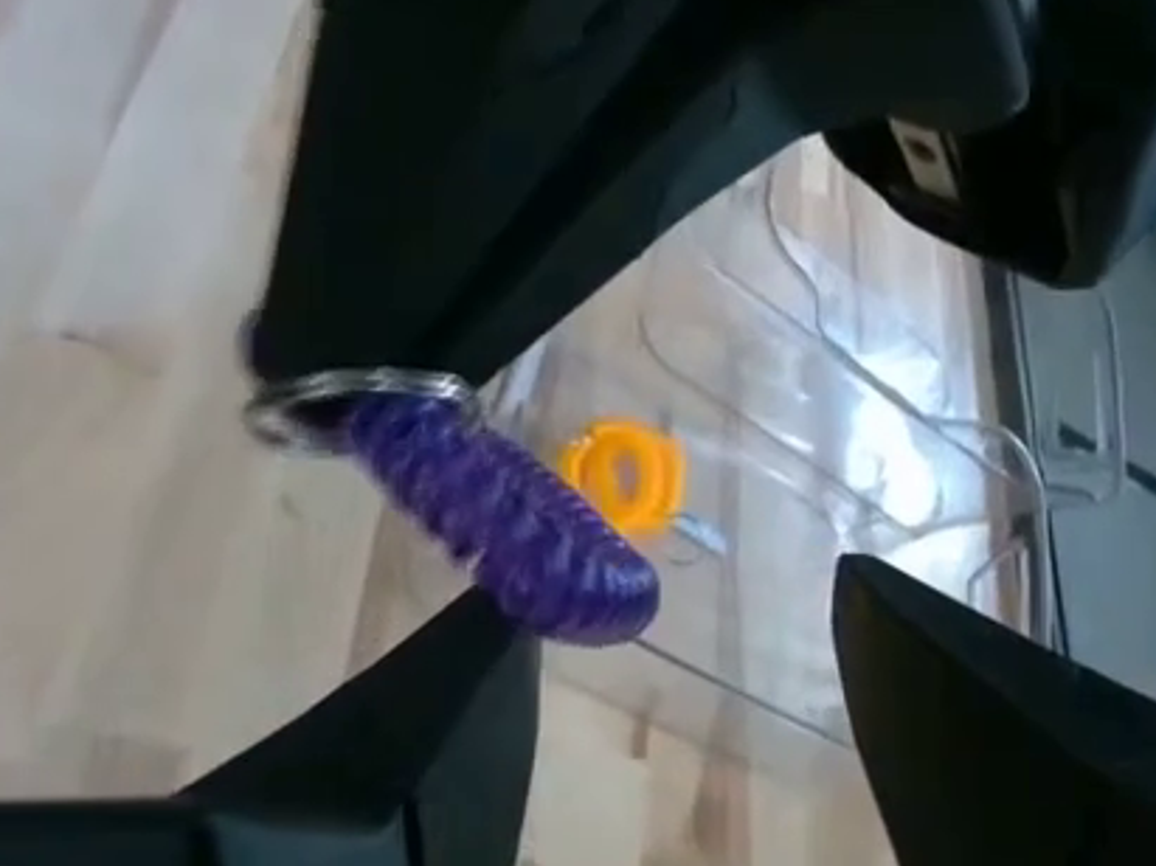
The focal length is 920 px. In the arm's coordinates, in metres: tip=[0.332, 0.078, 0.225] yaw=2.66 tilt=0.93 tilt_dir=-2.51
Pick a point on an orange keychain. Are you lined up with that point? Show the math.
Orange keychain: pixel (625, 470)
Spot straight below the gripper: (275, 780)
Error right in the picture ≈ 0.128 m
Error up in the picture ≈ 0.138 m
Picture right, in the arm's axes = (cos(yaw), sin(yaw)) = (cos(2.66), sin(2.66)) = (-0.886, 0.463)
Picture up, in the arm's axes = (-sin(yaw), cos(yaw)) = (-0.463, -0.886)
Move = error right * picture right + error up * picture up = 0.128 * (-0.886, 0.463) + 0.138 * (-0.463, -0.886) = (-0.177, -0.063) m
New position = tip + move = (0.332, 0.078) + (-0.177, -0.063) = (0.155, 0.015) m
Distance to move = sqrt((-0.177)^2 + (-0.063)^2) = 0.188 m
Lined up (within 0.02 m)? 0.188 >= 0.02, so no
